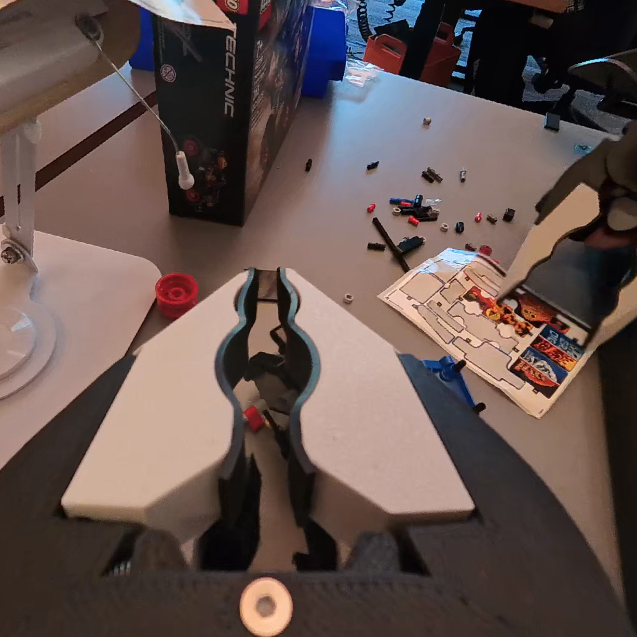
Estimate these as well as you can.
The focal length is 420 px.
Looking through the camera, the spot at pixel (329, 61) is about 20.4 inches away.
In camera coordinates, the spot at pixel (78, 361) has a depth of 10.3 inches.
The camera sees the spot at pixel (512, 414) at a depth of 12.3 inches.
